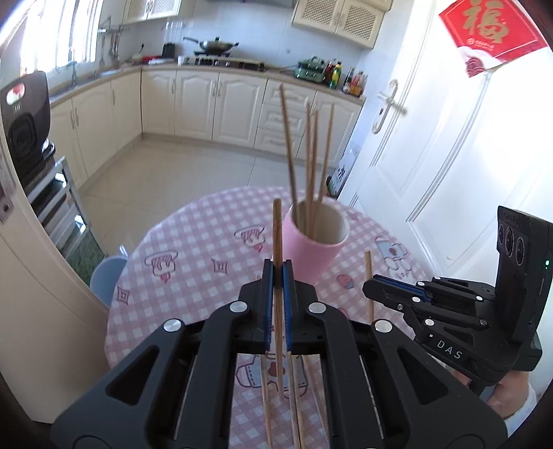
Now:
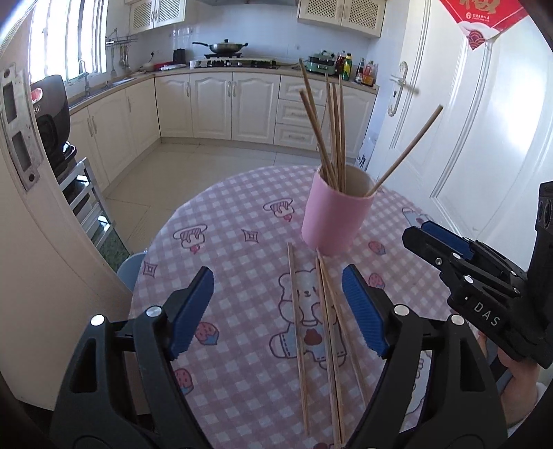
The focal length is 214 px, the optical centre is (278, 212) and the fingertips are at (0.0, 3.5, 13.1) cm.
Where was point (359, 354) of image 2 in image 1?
[319, 385]
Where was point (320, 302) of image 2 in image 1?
[285, 336]
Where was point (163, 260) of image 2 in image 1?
[135, 287]
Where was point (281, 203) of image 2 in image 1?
[252, 231]
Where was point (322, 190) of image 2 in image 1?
[292, 234]
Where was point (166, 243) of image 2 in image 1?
[138, 269]
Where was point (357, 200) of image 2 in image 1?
[326, 247]
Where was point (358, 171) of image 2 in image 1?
[331, 210]
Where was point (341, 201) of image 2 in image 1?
[310, 247]
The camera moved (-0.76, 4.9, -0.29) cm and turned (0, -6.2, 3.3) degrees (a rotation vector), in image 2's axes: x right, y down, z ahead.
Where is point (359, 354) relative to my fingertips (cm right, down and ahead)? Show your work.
Match in image 1: (319, 385)
Lens distortion: too large to triangulate
Estimated depth ≈ 19.4 cm
Right of the camera ≈ 9.4 cm
Down from the camera ≈ 16.4 cm
Offset = (right, down, depth) - fingertips = (9.4, 16.4, 19.4) - (0.0, 3.5, 13.1) = (9.4, 12.9, 6.3) cm
Would the fingertips close on that exact spot? no
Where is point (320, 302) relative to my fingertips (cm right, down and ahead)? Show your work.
Match in image 1: (285, 336)
Lens distortion: too large to triangulate
Estimated depth ≈ 24.2 cm
Right of the camera ≈ 5.2 cm
Down from the camera ≈ 10.9 cm
Offset = (right, down, depth) - fingertips = (5.2, 10.9, 24.2) - (0.0, 3.5, 13.1) = (5.2, 7.4, 11.1) cm
Would the fingertips close on that exact spot? no
